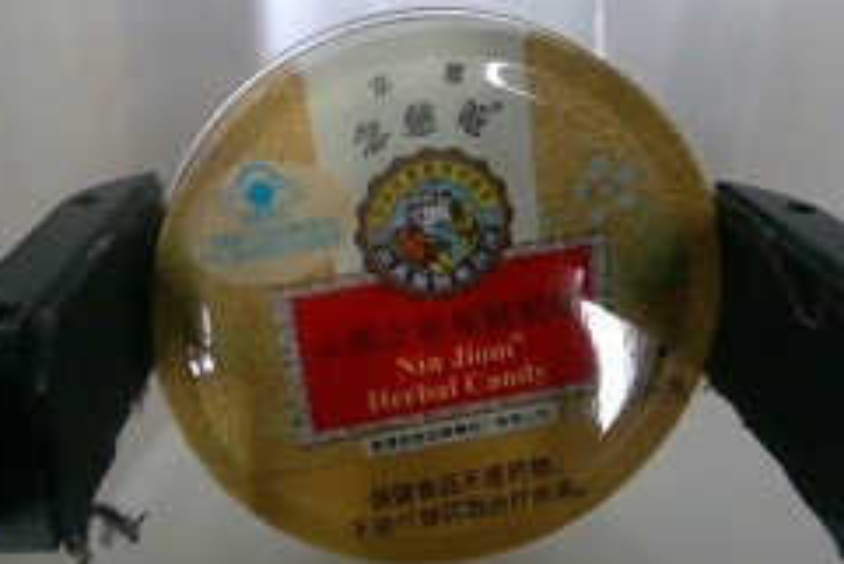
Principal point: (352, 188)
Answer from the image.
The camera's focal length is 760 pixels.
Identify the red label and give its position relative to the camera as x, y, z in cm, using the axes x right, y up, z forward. (0.6, -1.9, 8.8)
